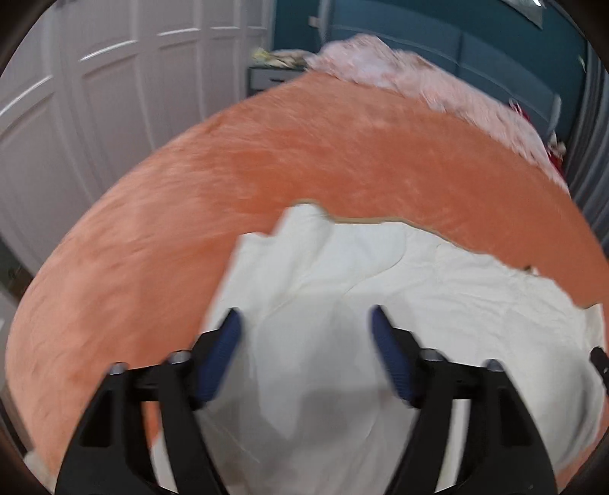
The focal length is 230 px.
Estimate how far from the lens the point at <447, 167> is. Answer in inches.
16.4 in
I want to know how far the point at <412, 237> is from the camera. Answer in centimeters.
20.0 cm
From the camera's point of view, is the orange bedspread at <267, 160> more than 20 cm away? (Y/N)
Y
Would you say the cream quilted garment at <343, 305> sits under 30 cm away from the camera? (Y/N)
Y
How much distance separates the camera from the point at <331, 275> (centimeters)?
17.4 cm
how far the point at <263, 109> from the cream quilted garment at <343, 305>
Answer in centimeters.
52.6 cm
